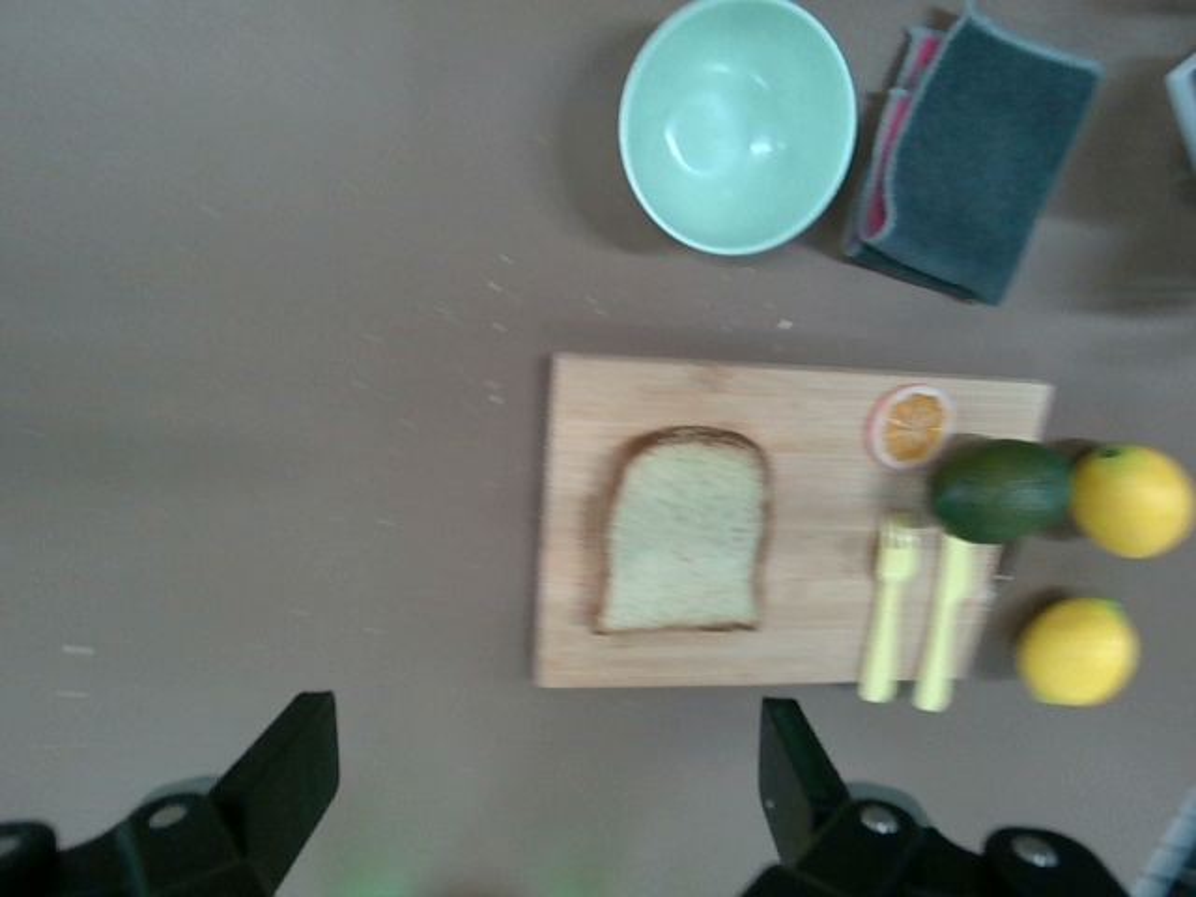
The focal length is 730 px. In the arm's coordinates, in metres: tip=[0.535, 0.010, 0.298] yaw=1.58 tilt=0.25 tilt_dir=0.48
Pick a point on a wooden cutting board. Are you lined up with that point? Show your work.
Wooden cutting board: pixel (804, 415)
Going straight down, the gripper lands at: (524, 389)
Error right in the image ≈ 0.176 m
Error up in the image ≈ -0.020 m
Image right, in the arm's axes = (cos(yaw), sin(yaw)) = (cos(1.58), sin(1.58)) = (-0.009, 1.000)
Image up, in the arm's axes = (-sin(yaw), cos(yaw)) = (-1.000, -0.009)
Move = error right × image right + error up × image up = 0.176 × (-0.009, 1.000) + (-0.020) × (-1.000, -0.009) = (0.018, 0.176) m
New position = tip + move = (0.535, 0.010) + (0.018, 0.176) = (0.553, 0.186) m
Distance to move = √(0.018² + 0.176²) = 0.177 m
Lined up (within 0.02 m)? 0.177 ≥ 0.02, so no
